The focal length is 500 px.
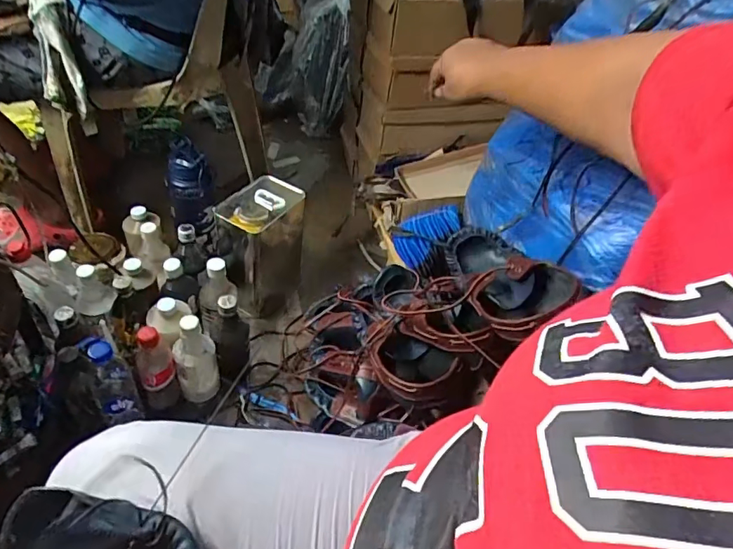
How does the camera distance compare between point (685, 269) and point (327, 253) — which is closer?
point (685, 269)

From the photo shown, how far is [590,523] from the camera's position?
158mm

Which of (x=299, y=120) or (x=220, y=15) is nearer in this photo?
(x=220, y=15)

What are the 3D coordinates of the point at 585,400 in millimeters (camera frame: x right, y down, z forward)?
(73, 42, 179)

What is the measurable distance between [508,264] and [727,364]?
1.728 ft

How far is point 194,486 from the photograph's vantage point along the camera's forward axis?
32.8 cm

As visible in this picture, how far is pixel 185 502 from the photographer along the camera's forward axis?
322mm

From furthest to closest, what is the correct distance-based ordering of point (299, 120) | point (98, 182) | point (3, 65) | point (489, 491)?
point (299, 120) > point (98, 182) > point (3, 65) > point (489, 491)

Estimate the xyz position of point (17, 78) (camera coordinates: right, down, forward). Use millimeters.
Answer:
(-566, -318, 748)

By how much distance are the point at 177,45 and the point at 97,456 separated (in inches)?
27.84

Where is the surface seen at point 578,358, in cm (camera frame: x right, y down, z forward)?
(7.7, 3.1, 19.5)

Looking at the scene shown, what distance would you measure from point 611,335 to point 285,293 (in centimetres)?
88.4

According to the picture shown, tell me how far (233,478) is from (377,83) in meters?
0.932

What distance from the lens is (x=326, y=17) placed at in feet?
4.598

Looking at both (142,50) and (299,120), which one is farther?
(299,120)

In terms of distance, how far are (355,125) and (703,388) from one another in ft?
4.036

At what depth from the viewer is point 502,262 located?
714 millimetres

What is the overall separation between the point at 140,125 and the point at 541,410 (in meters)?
1.532

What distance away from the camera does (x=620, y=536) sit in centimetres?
15.2

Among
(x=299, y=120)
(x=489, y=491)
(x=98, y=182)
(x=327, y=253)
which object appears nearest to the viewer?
(x=489, y=491)

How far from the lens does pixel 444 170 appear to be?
3.749ft

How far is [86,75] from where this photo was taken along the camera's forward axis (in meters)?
0.789

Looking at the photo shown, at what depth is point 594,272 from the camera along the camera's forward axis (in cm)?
62.4
